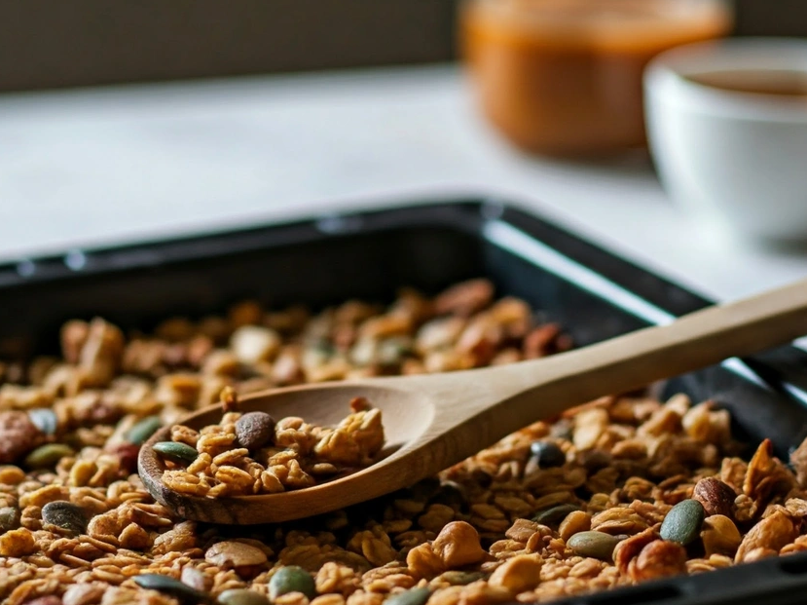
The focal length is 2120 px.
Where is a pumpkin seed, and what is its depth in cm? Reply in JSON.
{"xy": [170, 587], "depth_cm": 44.2}
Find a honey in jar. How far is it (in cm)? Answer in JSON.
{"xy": [578, 55], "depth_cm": 69.1}
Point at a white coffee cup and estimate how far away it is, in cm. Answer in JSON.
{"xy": [783, 134], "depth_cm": 62.3}
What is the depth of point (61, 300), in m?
0.56
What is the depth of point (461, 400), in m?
0.48
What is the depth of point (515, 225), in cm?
58.3
